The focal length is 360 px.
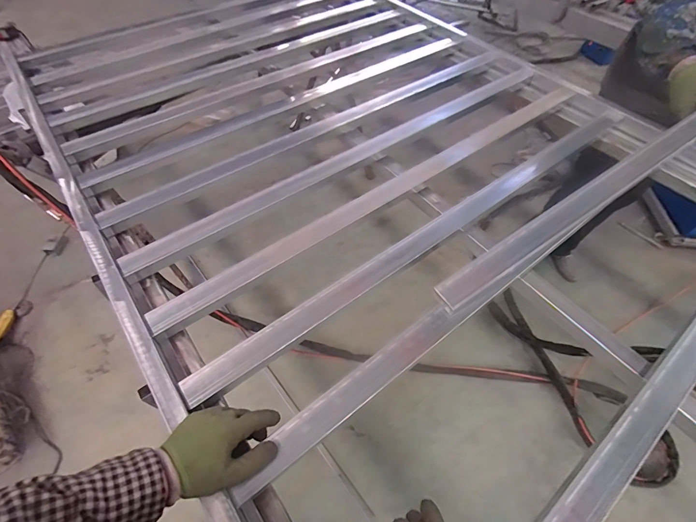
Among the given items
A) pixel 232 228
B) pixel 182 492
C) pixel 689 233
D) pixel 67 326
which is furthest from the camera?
pixel 689 233

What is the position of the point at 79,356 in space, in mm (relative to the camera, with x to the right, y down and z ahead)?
(-1051, 373, 1392)

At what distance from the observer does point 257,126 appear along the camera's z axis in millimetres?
974

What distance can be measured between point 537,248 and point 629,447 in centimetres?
32.4

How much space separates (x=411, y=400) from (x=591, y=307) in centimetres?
99.8

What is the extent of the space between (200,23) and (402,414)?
5.136ft

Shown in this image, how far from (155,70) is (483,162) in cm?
167.8

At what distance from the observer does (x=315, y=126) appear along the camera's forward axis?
3.063 ft

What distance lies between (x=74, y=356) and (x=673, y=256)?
8.638 ft

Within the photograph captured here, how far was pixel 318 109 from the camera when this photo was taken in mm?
1071

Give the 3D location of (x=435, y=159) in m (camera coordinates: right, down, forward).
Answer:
(0.215, -0.248, 0.872)

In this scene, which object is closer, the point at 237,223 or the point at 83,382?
the point at 237,223

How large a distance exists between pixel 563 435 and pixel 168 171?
5.097 ft

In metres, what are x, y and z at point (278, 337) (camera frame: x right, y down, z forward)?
(-0.118, 0.128, 0.600)

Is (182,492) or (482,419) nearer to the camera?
(182,492)

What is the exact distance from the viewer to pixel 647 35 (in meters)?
0.85

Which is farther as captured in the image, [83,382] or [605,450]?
[83,382]

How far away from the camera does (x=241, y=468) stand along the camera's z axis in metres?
0.46

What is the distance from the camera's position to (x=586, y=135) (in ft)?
3.04

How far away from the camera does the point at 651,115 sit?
3.350 ft

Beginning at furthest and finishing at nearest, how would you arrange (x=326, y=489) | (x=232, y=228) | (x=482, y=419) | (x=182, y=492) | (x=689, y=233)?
1. (x=689, y=233)
2. (x=482, y=419)
3. (x=326, y=489)
4. (x=232, y=228)
5. (x=182, y=492)

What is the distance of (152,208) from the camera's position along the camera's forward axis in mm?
770

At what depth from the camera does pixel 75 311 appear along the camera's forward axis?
4.928 feet
